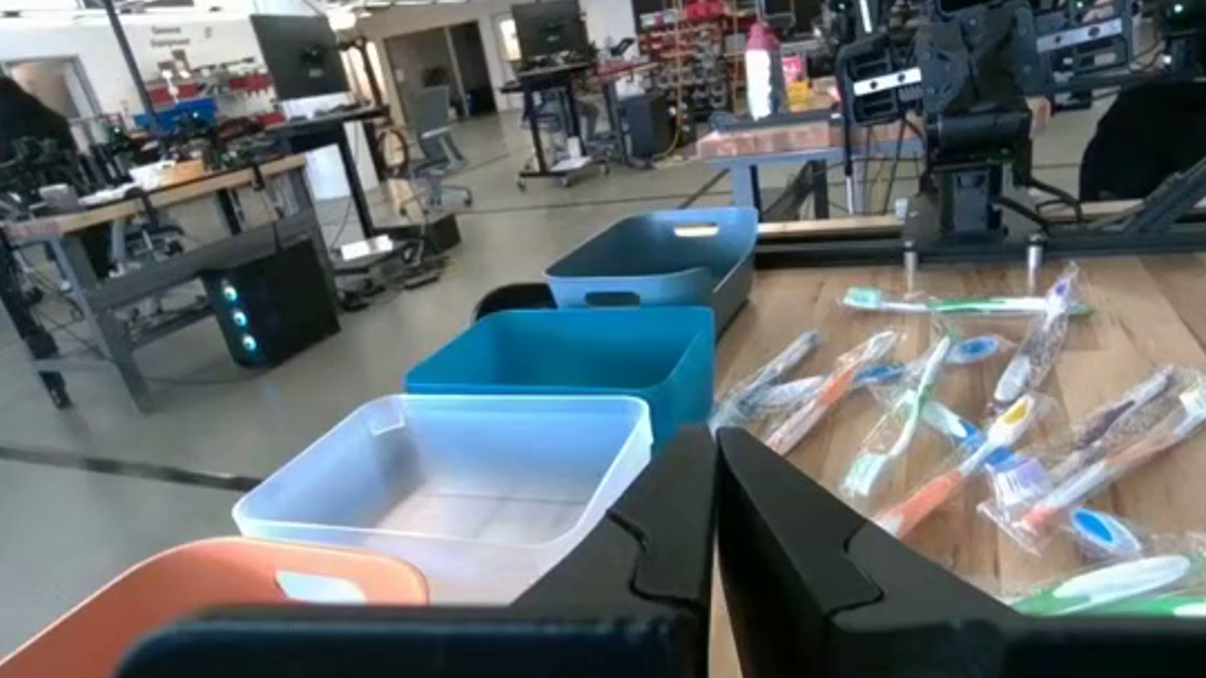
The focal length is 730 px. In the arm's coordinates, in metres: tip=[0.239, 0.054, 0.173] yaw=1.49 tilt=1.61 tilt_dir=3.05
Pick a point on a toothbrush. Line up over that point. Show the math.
Toothbrush: at (903, 516)
Where the gripper would land: below the image
Offset right in the image ≈ 0.100 m
Offset up in the image ≈ 0.222 m
Image right, in the arm's axes = (cos(yaw), sin(yaw)) = (cos(1.49), sin(1.49)) = (0.081, 0.997)
Image up, in the arm's axes = (-sin(yaw), cos(yaw)) = (-0.997, 0.081)
Move = offset right × image right + offset up × image up = 0.100 × (0.081, 0.997) + 0.222 × (-0.997, 0.081) = (-0.213, 0.118) m
Target = tip + move = (0.239, 0.054) + (-0.213, 0.118) = (0.026, 0.172) m
Length of the move = √((-0.213)² + 0.118²) = 0.244 m
Lined up already (within 0.02 m)? 0.244 ≥ 0.02, so no
